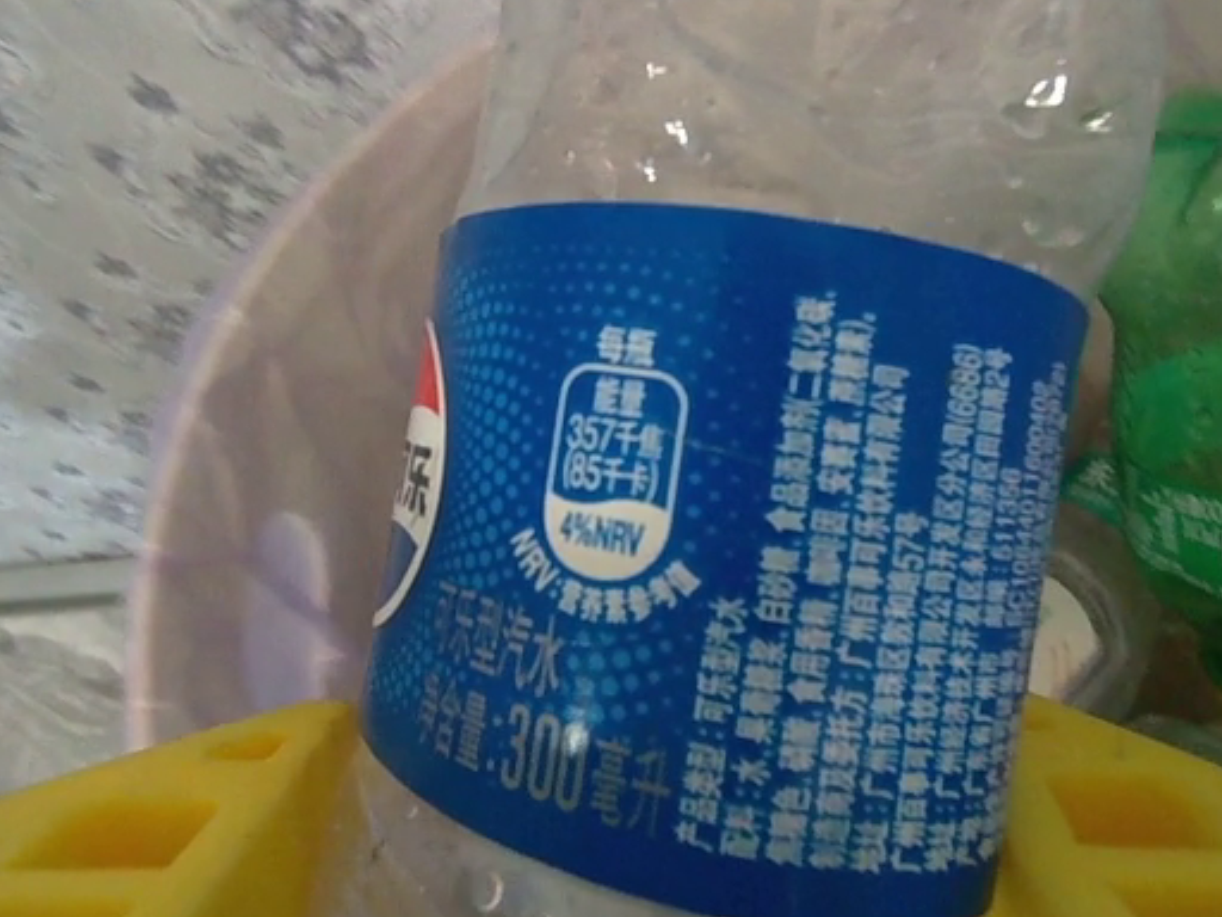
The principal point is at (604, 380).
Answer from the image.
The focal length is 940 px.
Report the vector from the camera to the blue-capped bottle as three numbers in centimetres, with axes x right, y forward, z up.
1.3, 6.1, 1.4
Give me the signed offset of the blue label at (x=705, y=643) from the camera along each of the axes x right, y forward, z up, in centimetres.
0.6, 5.5, -1.5
